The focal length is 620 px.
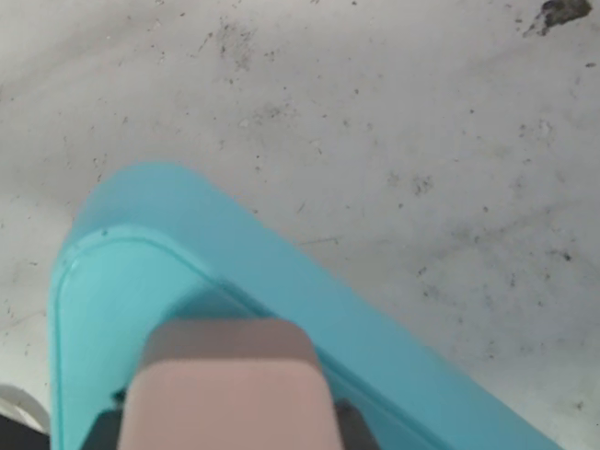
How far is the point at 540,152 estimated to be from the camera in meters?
0.21

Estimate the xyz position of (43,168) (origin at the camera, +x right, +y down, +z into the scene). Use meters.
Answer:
(-0.137, -0.028, 0.318)

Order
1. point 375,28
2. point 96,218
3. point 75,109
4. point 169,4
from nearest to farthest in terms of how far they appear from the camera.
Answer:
point 96,218, point 375,28, point 169,4, point 75,109

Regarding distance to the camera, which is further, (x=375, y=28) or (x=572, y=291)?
(x=375, y=28)

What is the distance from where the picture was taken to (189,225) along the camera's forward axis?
10.2 cm

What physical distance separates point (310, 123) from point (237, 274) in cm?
15.1

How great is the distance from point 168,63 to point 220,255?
0.20 meters

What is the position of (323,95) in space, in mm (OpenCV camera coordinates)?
(8, -48, 242)

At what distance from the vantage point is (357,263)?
0.779ft

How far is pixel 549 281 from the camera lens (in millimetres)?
209

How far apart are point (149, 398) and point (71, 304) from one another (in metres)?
0.03

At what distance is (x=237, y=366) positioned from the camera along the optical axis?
87 mm

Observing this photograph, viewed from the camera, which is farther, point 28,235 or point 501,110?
point 28,235

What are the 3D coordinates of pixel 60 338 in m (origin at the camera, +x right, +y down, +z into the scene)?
(-0.038, 0.016, 0.100)

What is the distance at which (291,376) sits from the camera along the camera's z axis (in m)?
0.09

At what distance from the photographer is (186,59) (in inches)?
10.77

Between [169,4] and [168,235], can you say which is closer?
[168,235]

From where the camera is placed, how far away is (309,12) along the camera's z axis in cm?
24.4

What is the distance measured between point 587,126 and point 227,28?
0.14 meters

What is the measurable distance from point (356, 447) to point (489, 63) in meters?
0.16

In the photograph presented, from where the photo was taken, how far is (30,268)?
32.1 centimetres

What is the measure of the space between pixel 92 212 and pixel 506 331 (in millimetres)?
154

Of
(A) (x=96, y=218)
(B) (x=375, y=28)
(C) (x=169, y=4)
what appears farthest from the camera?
(C) (x=169, y=4)
